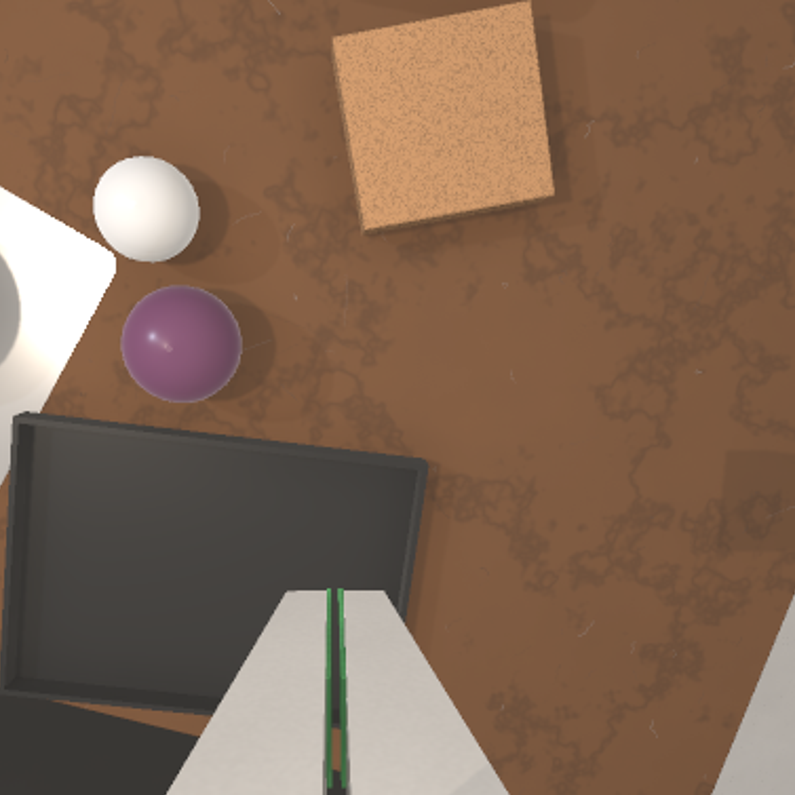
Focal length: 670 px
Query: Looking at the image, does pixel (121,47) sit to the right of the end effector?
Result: No.
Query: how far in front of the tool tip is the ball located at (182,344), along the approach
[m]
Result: 0.258m.
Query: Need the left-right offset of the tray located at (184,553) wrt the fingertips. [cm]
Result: It's 9.7cm left.
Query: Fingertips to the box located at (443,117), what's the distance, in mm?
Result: Around 333mm to the box located at (443,117).
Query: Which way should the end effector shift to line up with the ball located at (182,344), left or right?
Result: Left, judging by the image.
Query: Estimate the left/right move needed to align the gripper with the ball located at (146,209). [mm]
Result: Should be 97mm left.
